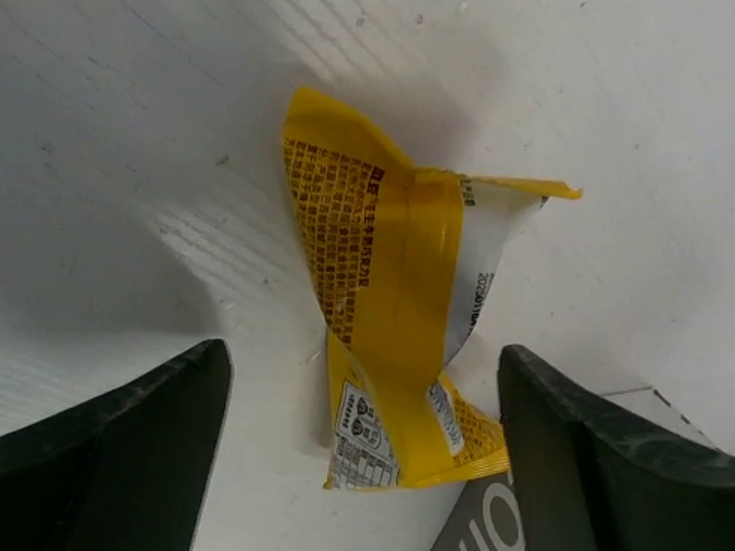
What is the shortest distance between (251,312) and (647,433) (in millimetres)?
106

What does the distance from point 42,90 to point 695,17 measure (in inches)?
6.52

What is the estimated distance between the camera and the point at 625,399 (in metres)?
0.276

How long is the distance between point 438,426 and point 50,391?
0.327ft

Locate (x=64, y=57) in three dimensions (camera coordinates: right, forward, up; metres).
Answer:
(-0.056, 0.110, 0.040)

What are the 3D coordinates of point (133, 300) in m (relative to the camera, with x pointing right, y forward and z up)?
(-0.057, 0.144, -0.006)

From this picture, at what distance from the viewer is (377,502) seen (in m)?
0.243

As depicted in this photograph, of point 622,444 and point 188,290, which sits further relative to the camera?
point 188,290

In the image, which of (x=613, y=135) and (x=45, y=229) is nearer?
(x=45, y=229)

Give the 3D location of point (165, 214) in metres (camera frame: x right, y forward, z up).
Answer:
(-0.046, 0.135, 0.014)

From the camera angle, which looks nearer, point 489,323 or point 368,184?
point 368,184

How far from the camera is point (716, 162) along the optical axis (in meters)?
0.203

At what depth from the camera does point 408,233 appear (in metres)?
0.129

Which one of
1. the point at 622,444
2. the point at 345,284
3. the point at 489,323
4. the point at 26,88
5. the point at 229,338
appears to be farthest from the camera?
the point at 489,323

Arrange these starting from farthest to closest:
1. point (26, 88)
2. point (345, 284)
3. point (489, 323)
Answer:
point (489, 323) > point (345, 284) > point (26, 88)

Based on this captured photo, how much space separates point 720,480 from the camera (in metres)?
0.059

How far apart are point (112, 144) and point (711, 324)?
0.268m

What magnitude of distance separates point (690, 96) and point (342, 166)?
12.2 cm

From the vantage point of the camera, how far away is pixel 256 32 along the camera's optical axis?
0.120 m

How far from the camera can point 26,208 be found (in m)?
0.122

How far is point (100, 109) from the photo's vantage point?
11.7 centimetres

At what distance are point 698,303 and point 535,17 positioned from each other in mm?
172

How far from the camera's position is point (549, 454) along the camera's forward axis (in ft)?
0.336
